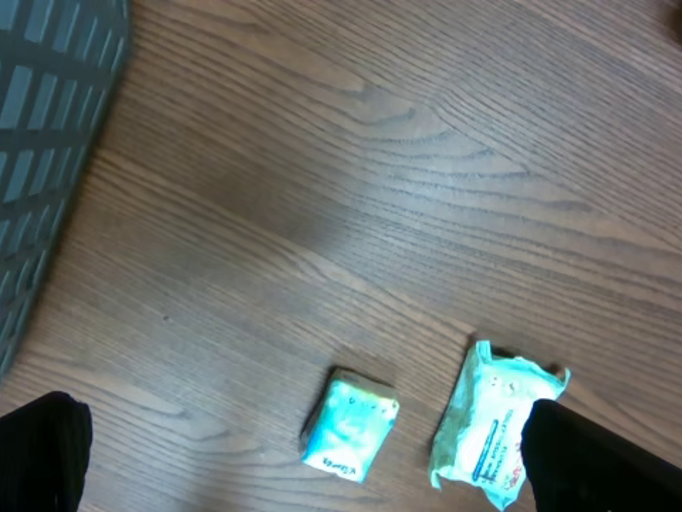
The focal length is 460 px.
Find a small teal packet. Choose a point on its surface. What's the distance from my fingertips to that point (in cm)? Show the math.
Where the fingertips would meet: at (297, 420), depth ≈ 9.5 cm
Small teal packet: at (351, 421), depth ≈ 33.8 cm
Forward = object depth - fingertip depth = 33.8 - 9.5 = 24.3 cm
Right of the fingertips ≈ 3.7 cm
Down from the fingertips ≈ 8.7 cm
Straight-line distance = √(forward² + right² + down²) = √(24.3² + 3.7² + 8.7²) = 26.1 cm
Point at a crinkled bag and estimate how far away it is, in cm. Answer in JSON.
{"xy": [503, 383], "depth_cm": 33.6}
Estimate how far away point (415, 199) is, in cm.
33.0
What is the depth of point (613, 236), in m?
0.334
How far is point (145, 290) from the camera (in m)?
0.346
